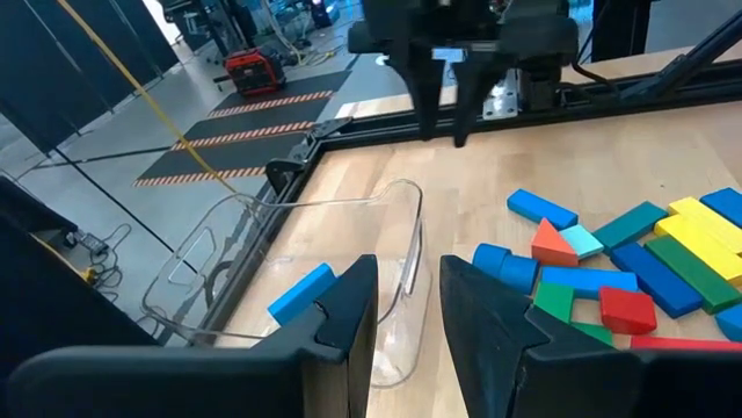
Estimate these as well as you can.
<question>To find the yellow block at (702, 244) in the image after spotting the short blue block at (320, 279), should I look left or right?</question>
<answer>right</answer>
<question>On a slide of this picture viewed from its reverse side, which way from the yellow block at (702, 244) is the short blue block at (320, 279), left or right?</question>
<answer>right</answer>
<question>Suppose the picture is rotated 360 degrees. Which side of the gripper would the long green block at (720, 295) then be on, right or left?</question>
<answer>right</answer>
